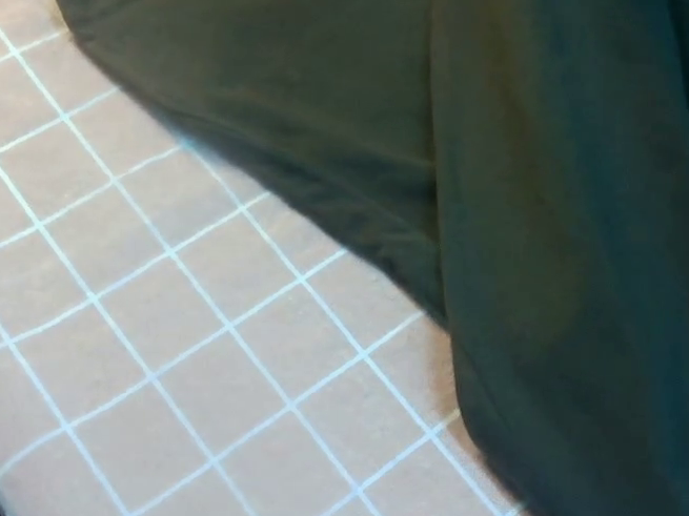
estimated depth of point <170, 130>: 49.5 cm
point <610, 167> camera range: 47.1 cm
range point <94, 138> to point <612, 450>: 29.2 cm
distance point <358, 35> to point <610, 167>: 15.3 cm
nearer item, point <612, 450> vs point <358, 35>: point <612, 450>
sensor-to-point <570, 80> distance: 49.7 cm
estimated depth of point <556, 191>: 45.8 cm
